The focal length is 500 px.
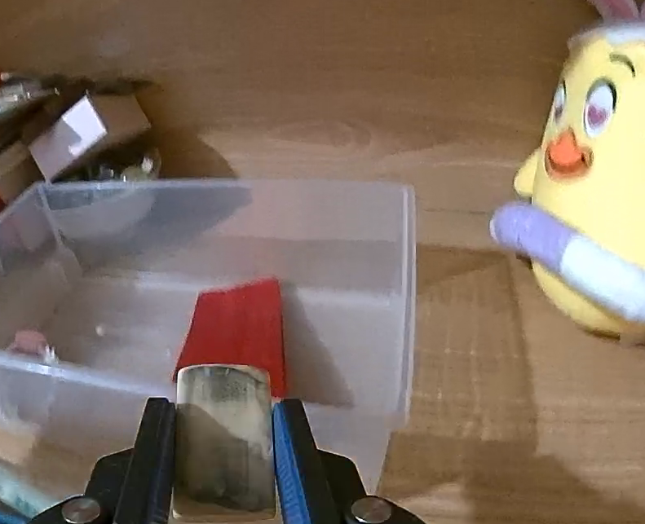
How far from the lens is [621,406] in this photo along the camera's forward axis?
236mm

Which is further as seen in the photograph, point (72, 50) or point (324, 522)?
point (72, 50)

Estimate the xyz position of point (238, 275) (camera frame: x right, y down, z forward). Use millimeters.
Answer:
(-56, 9, 333)

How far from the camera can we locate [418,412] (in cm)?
24.5

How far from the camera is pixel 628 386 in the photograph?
0.246m

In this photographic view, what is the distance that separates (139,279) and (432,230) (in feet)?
0.724

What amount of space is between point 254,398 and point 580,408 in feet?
0.670

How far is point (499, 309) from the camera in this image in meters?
0.305

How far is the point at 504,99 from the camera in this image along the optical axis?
1.117ft

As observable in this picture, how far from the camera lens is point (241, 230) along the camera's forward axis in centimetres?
31.2

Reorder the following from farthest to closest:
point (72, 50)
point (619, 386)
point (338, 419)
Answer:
point (72, 50)
point (619, 386)
point (338, 419)

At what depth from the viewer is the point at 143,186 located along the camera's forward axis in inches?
11.91

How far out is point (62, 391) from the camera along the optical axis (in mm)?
181

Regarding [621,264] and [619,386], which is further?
[619,386]

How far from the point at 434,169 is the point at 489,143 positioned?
4.9cm

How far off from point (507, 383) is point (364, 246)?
4.59 inches

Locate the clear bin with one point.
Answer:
(147, 370)

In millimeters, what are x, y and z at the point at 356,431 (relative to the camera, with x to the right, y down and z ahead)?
(13, 56, 163)
